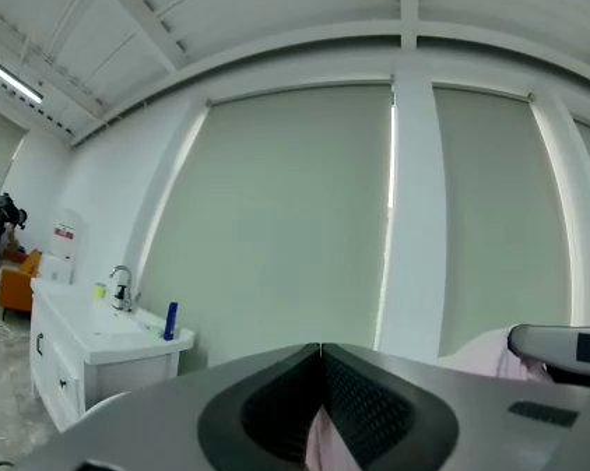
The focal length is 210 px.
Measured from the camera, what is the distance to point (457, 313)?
699mm

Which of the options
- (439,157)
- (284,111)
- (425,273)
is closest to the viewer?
(425,273)

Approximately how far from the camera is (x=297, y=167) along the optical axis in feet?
3.896

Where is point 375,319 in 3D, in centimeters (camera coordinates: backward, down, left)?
(-80.8, 35.5, -33.3)

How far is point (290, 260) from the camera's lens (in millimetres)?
1021

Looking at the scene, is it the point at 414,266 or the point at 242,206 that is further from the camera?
the point at 242,206

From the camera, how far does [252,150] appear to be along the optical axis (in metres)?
1.359

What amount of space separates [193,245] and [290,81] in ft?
4.508

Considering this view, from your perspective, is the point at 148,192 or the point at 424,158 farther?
the point at 148,192

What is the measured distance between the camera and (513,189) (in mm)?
735

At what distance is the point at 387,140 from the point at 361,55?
0.686m

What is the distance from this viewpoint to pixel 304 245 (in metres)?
1.021

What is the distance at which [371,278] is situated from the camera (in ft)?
2.845

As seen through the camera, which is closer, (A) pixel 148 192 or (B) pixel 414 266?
(B) pixel 414 266

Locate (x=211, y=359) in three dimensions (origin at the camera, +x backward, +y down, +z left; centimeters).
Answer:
(-99.6, 65.0, 45.2)

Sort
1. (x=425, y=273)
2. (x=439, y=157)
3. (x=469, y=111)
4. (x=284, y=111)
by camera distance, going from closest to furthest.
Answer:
(x=425, y=273) → (x=439, y=157) → (x=469, y=111) → (x=284, y=111)

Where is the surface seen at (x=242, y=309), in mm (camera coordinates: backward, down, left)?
(-1026, 371, 268)

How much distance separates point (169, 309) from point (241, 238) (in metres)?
0.510

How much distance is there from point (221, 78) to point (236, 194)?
1.179 meters

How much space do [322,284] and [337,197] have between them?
1.439ft

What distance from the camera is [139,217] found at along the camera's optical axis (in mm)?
1356

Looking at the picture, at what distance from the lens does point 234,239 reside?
1172 mm

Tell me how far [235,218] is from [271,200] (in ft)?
0.792
